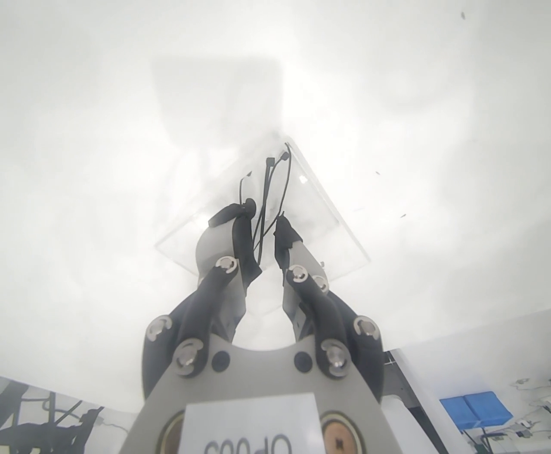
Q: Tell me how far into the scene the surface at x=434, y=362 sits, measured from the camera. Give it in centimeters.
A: Roughly 192.7 centimeters
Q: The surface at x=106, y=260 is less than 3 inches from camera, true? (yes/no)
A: No
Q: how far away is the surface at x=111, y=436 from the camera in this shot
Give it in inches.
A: Roughly 97.0 inches
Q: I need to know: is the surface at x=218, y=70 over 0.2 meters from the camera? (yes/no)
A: No
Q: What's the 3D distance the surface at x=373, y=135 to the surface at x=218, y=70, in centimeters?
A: Roughly 9.9 centimeters
